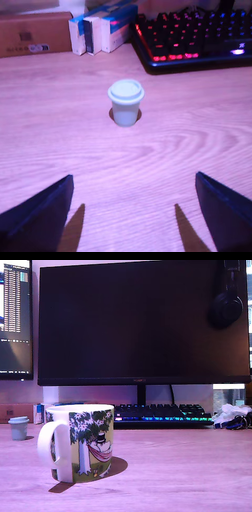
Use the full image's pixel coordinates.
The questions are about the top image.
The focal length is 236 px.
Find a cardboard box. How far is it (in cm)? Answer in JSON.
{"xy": [19, 34], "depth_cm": 35.1}
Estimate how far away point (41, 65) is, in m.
0.35
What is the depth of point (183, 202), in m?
0.19
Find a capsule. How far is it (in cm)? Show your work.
Location: (125, 102)
Edges: (122, 79), (133, 124)
Size in the image = √((133 − 122)² + (124 − 79)²) = 46 px
Actual size ≈ 4.8 cm
Distance = focal length × actual size ÷ size in the image = 236 × 4.8 ÷ 46 = 24.6 cm
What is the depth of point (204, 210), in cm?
11.3
